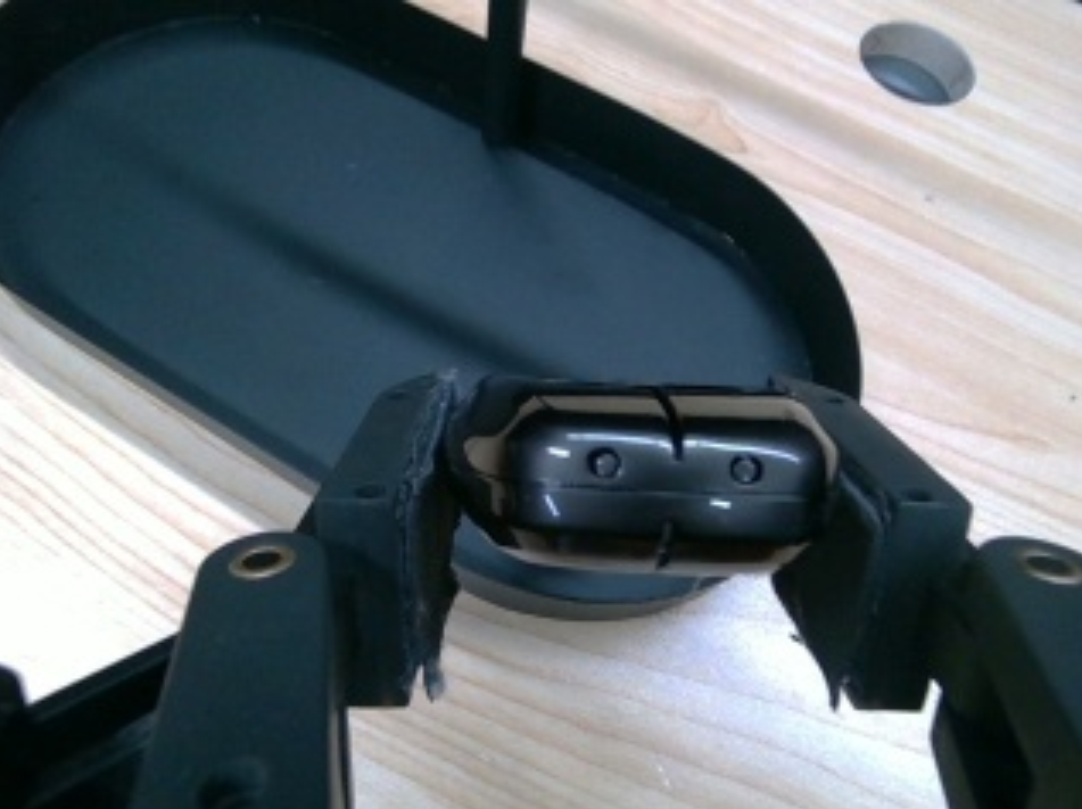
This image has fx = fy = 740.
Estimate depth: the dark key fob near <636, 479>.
0.080 m
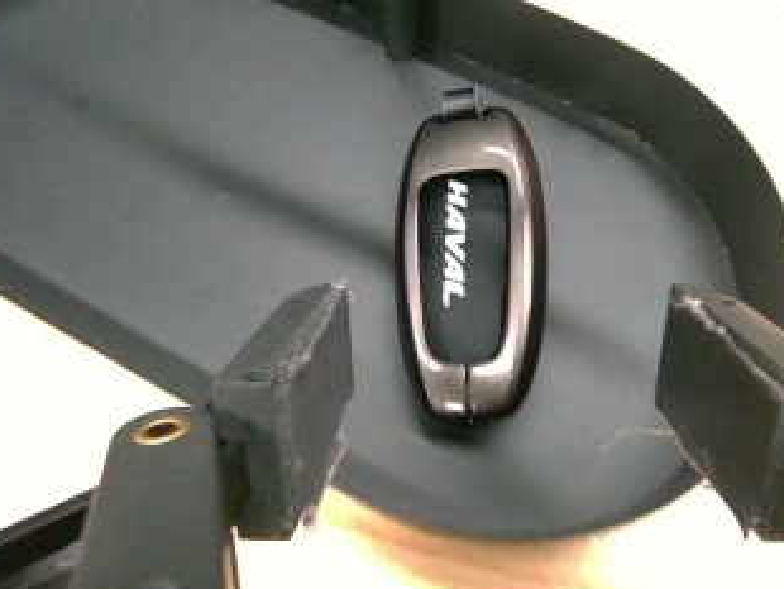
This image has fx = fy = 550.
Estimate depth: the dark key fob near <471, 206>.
0.151 m
